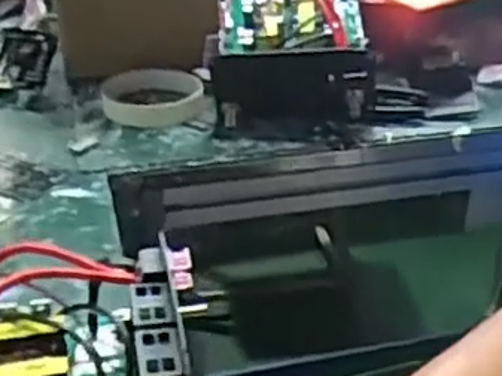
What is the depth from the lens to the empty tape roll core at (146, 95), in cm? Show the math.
Opposite edges: (100, 101), (205, 97)
Real size parallel to the image plane ≈ 8.9 cm
Apparent size = sqrt((205 - 100)^2 + (101 - 97)^2) = 105 px
Focal length ≈ 850 px
Distance = focal length * real size / apparent size = 850 * 8.9 / 105 = 72.0 cm
